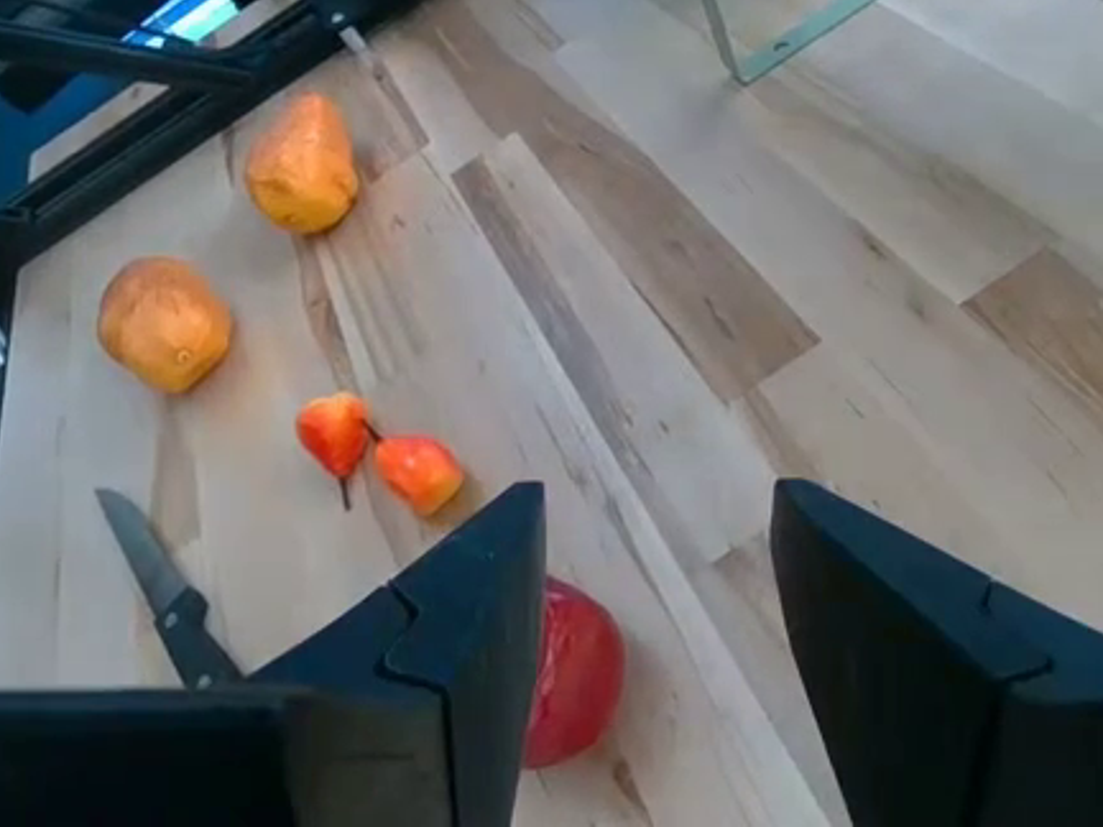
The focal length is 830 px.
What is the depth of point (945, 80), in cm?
35.4
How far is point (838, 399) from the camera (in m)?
0.289
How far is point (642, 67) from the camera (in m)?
0.447
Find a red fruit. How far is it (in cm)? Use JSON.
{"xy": [585, 659], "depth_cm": 23.2}
